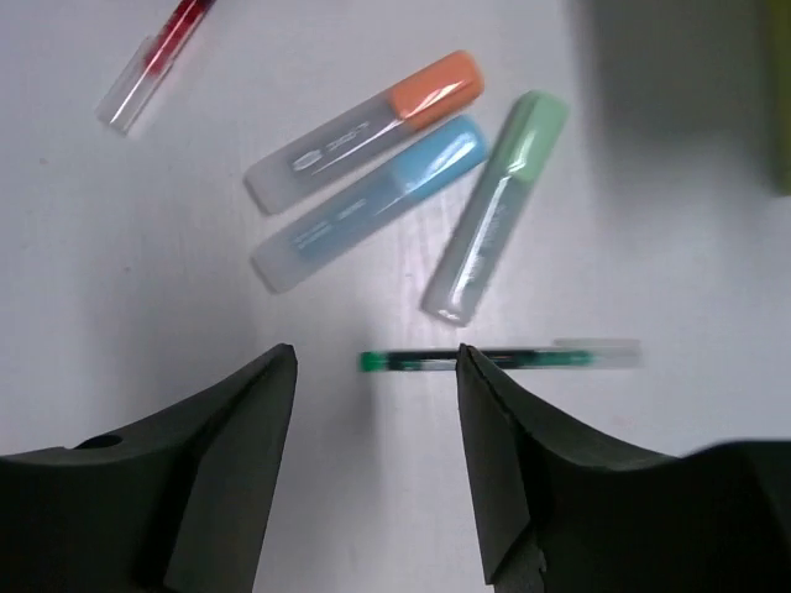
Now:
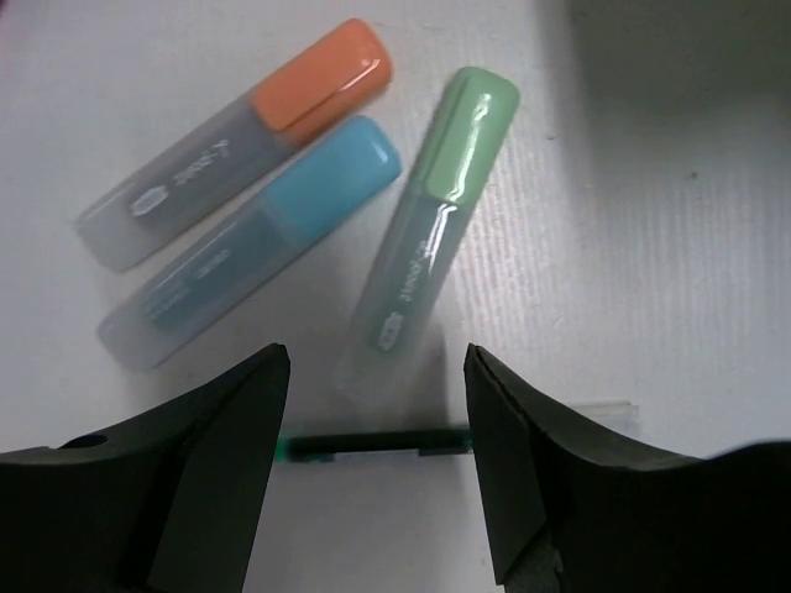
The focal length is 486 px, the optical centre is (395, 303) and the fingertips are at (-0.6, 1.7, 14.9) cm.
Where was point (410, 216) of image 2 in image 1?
[491, 188]
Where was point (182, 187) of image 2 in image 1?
[332, 152]
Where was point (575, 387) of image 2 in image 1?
[597, 324]
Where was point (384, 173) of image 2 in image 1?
[475, 156]
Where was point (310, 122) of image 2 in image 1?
[425, 116]
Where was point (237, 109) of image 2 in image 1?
[378, 101]
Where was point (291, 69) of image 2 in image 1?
[417, 78]
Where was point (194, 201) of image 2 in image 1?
[338, 163]
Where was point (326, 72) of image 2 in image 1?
[441, 82]
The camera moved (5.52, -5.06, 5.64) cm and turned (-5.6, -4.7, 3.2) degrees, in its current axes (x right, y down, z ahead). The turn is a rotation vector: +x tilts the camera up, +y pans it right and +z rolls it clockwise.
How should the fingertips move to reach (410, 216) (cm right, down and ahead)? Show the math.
In image 1: (491, 188)
Lens distortion: small
Corrected for the turn = (491, 188) rotated by (5.6, 4.7, -3.2) degrees = (528, 127)
Disparity in x = 528 - 410 = 118 px
Pixels from centre = 528 - 395 = 133 px
Depth = (focal length * move right - pixels from centre * move ahead) / disparity = (486 * 5.52 - 133 * 5.64) / 118 = (2682.72 - 750.12) / 118 = 1932.6 / 118 = 16.4 cm
Right of the camera = (x - centre x) * depth / focal length = (410 - 395) * 16.4 / 486 = 0.5 cm
Down from the camera = (y - centre y) * depth / focal length = (216 - 303) * 16.4 / 486 = -2.9 cm
Offset = (right, down, depth) - fingertips = (0.5, -2.9, 16.4) - (-0.6, 1.7, 14.9) = (1.1, -4.6, 1.5) cm
Between the fingers? no
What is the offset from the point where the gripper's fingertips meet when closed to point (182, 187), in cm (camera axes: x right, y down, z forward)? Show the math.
In image 1: (332, 152)
Lens distortion: small
Corrected for the turn = (332, 152) rotated by (5.6, 4.7, -3.2) degrees = (361, 102)
Disparity in x = 361 - 182 = 179 px
Pixels from centre = 361 - 395 = -34 px
Depth = (focal length * move right - pixels from centre * move ahead) / disparity = (486 * 5.52 - (-34) * 5.64) / 179 = (2682.72 - (-191.76)) / 179 = 2874.48 / 179 = 16.1 cm
Right of the camera = (x - centre x) * depth / focal length = (182 - 395) * 16.1 / 486 = -7.1 cm
Down from the camera = (y - centre y) * depth / focal length = (187 - 303) * 16.1 / 486 = -3.8 cm
Offset = (right, down, depth) - fingertips = (-7.1, -3.8, 16.1) - (-0.6, 1.7, 14.9) = (-6.5, -5.5, 1.2) cm
Between the fingers? no
